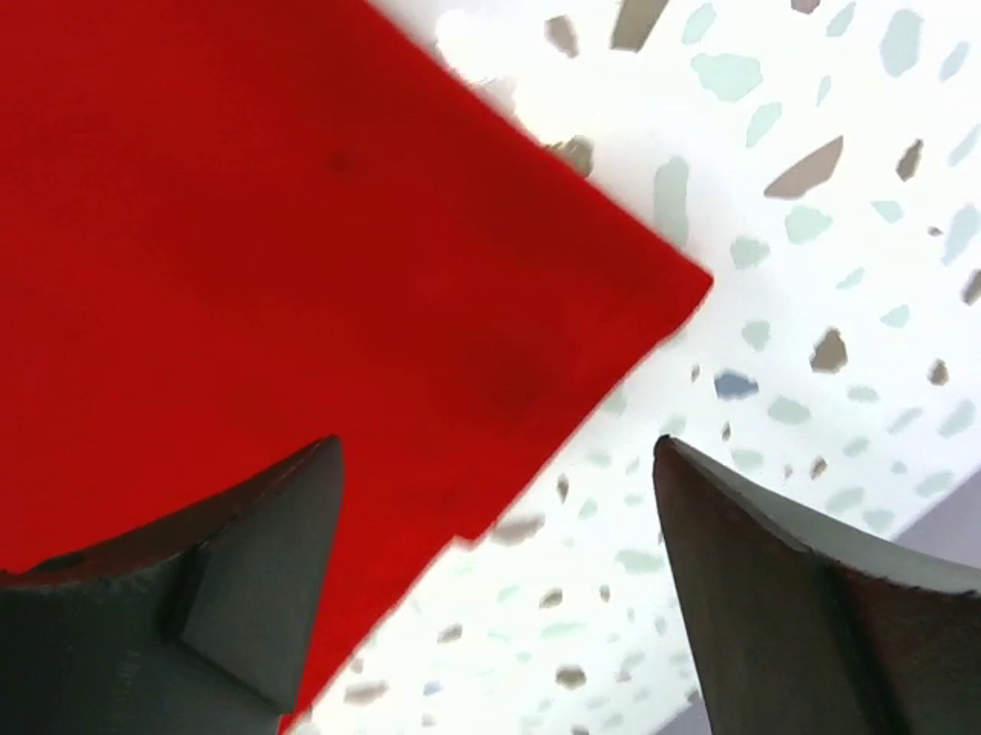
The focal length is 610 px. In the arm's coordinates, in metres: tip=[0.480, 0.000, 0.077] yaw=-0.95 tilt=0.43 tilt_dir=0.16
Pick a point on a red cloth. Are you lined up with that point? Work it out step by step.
Red cloth: pixel (278, 241)
Spot straight below the gripper: (463, 348)
Offset right in the picture ≈ -0.053 m
Offset up in the picture ≈ 0.039 m
Picture right, in the arm's axes = (cos(yaw), sin(yaw)) = (cos(-0.95), sin(-0.95)) = (0.582, -0.813)
Picture up, in the arm's axes = (-sin(yaw), cos(yaw)) = (0.813, 0.582)
Move = offset right * picture right + offset up * picture up = -0.053 * (0.582, -0.813) + 0.039 * (0.813, 0.582) = (0.001, 0.066) m
Goal = tip + move = (0.480, 0.000) + (0.001, 0.066) = (0.481, 0.066) m
Length of the move = sqrt(0.001^2 + 0.066^2) = 0.066 m
Lined up (within 0.02 m)? 0.066 >= 0.02, so no
